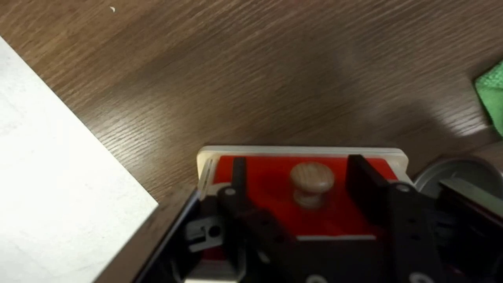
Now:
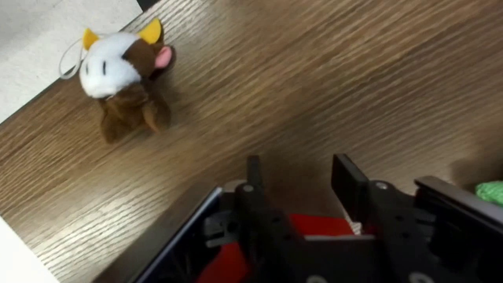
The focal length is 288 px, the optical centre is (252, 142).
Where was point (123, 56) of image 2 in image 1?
out of view
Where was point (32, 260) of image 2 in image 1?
[35, 83]
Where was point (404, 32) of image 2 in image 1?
out of view
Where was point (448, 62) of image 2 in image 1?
out of view
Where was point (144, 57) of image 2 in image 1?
out of view
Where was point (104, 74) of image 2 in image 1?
out of view
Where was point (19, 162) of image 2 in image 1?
out of view
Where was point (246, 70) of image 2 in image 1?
out of view
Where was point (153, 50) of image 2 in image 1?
out of view
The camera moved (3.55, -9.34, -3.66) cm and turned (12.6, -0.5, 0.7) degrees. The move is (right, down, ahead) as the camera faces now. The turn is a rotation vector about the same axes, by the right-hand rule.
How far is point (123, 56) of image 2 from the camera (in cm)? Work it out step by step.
In image 1: out of view, so can't triangulate
Estimated depth ≈ 16.3 cm
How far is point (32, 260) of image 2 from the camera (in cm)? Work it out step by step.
In image 1: (35, 83)
Lens distortion: small
Without the rotation = (35, 83) rotated by (-12.6, 0.5, -0.7) degrees = (43, 150)
Shift in y = 150 - 260 = -110 px
Pixels from centre = 150 - 142 = 8 px
Depth = (focal length · move down - pixels from centre · move ahead) / shift = (288 · (-9.34) - 8 · (-3.66)) / (-110) = (-2689.92 - (-29.28)) / (-110) = -2660.64 / (-110) = 24.2 cm
